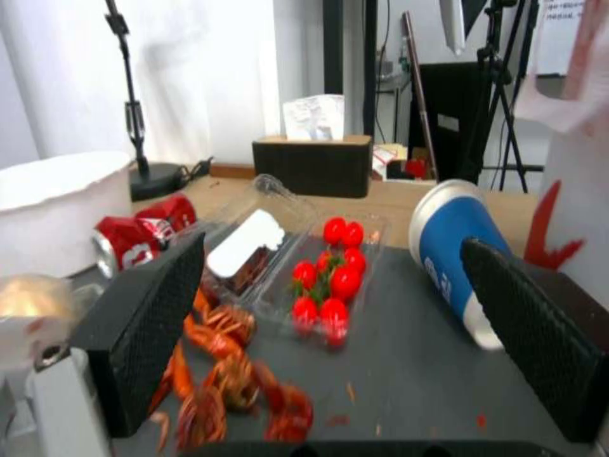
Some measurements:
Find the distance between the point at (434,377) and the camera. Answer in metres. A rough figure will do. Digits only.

0.26

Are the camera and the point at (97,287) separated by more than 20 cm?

yes

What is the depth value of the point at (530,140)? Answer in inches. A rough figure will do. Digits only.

95

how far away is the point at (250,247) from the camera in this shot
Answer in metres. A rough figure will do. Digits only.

0.39

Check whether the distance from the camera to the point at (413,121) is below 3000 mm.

yes

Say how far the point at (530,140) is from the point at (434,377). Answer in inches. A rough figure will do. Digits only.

110

